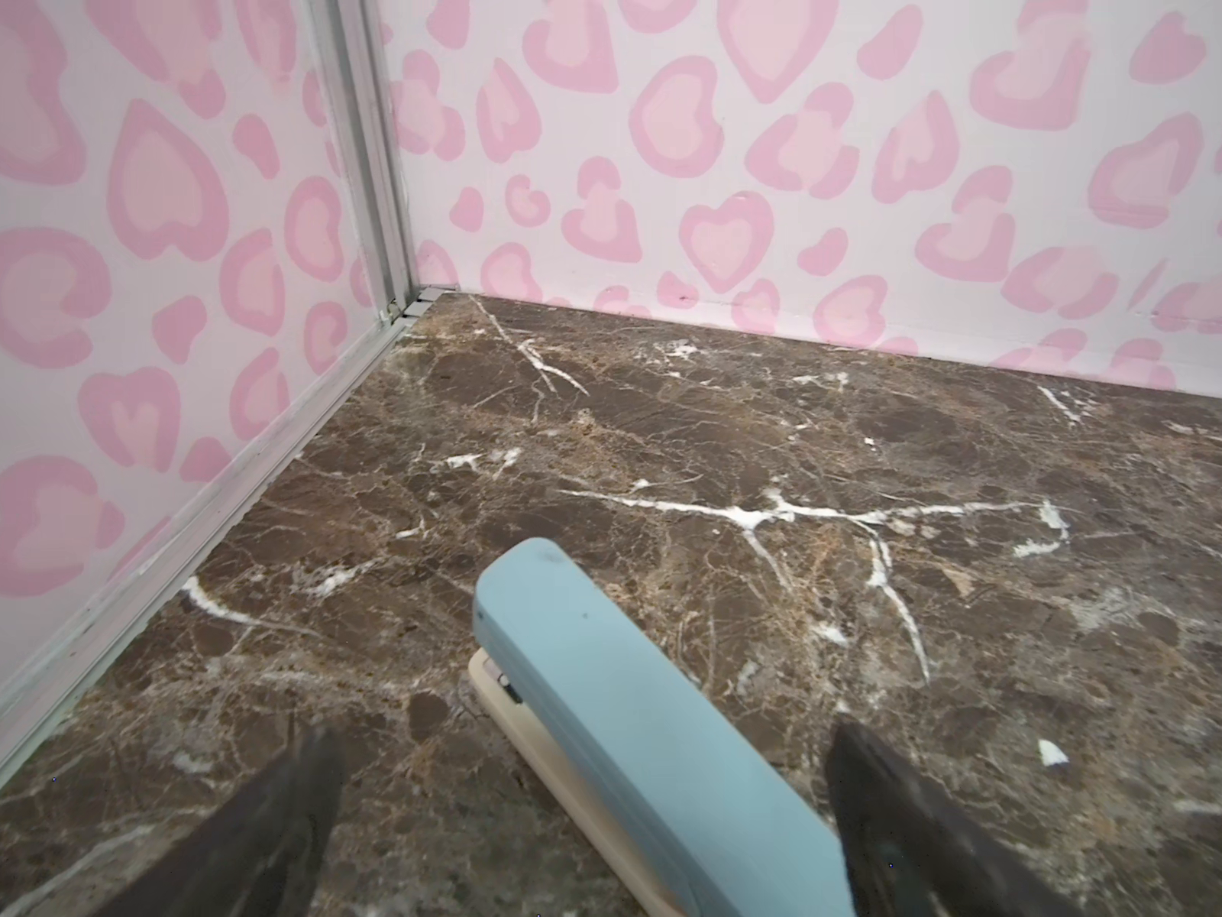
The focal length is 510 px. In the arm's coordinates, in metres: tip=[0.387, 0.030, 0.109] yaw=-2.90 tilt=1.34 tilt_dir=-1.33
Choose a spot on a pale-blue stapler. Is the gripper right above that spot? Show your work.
Pale-blue stapler: pixel (662, 755)
Where the gripper would land: (566, 900)
Offset right in the image ≈ 0.023 m
Offset up in the image ≈ 0.017 m
Image right, in the arm's axes = (cos(yaw), sin(yaw)) = (cos(-2.90), sin(-2.90)) = (-0.971, -0.239)
Image up, in the arm's axes = (-sin(yaw), cos(yaw)) = (0.239, -0.971)
Move = offset right * image right + offset up * image up = 0.023 * (-0.971, -0.239) + 0.017 * (0.239, -0.971) = (-0.018, -0.022) m
Goal = tip + move = (0.387, 0.030) + (-0.018, -0.022) = (0.369, 0.008) m
Distance to move = sqrt((-0.018)^2 + (-0.022)^2) = 0.028 m
Lined up (within 0.02 m)? 0.028 >= 0.02, so no
